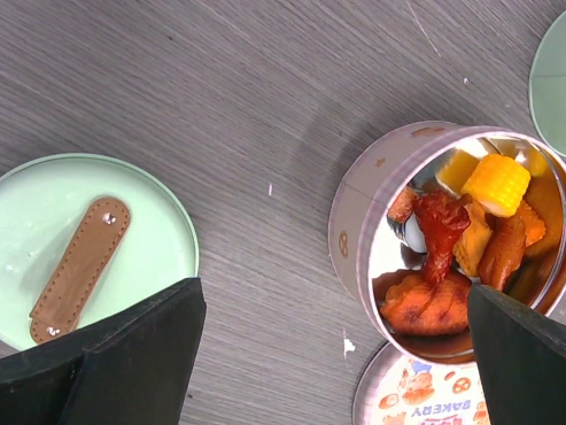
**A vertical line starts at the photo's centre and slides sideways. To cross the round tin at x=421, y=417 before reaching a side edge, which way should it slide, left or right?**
right

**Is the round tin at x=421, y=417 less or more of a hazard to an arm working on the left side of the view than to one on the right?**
less

